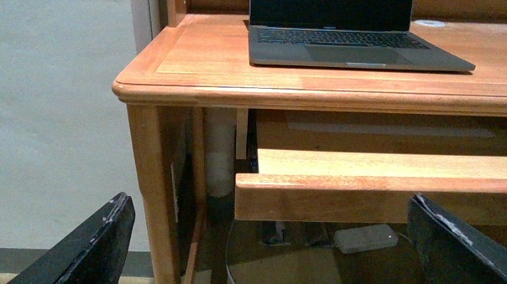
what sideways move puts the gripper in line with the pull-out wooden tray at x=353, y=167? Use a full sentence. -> The lateral move that lines the hand up with the pull-out wooden tray is 120 millimeters to the right.
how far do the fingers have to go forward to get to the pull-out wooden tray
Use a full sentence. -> Counting only the direction the gripper points, the pull-out wooden tray is ahead of the jaw tips by 240 millimeters.
